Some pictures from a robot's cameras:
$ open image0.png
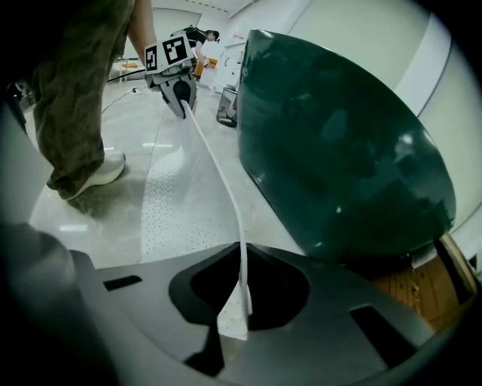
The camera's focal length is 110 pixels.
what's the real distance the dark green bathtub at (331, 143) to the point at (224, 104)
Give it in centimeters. About 90.2 centimeters
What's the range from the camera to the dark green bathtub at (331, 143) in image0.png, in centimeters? About 24.0 centimeters
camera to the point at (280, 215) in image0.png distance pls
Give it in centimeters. About 48.0 centimeters
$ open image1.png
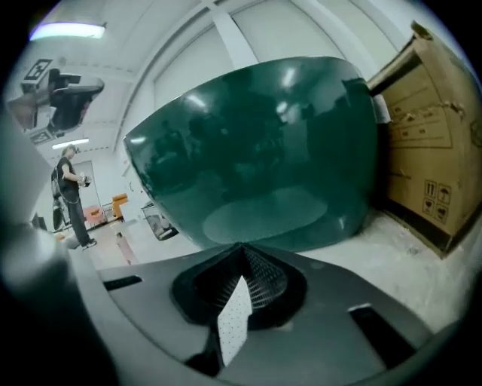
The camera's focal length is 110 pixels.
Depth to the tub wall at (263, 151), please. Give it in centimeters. About 27.0 centimeters
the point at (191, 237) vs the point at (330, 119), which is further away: The point at (191, 237)
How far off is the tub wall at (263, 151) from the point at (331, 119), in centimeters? About 18.9 centimeters
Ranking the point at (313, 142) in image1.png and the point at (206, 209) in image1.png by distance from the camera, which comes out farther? The point at (206, 209) in image1.png
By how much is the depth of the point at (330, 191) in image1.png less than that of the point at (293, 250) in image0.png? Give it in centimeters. 15.4 centimeters
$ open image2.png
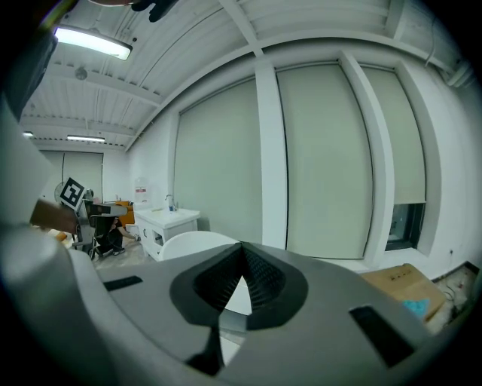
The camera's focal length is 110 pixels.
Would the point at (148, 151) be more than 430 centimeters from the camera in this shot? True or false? False
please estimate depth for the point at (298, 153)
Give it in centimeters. About 102.5 centimeters
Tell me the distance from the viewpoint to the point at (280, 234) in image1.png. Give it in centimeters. About 34.0 centimeters
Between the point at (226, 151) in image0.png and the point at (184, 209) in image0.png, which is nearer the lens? The point at (184, 209) in image0.png
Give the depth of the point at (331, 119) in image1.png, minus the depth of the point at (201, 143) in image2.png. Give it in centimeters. -137.5 centimeters
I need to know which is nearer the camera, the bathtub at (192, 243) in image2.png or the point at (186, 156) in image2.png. The bathtub at (192, 243) in image2.png
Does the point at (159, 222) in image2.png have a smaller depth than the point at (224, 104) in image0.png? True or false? False
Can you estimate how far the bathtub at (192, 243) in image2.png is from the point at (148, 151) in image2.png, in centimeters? About 249.5 centimeters
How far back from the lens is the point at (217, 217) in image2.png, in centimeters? About 148.0 centimeters
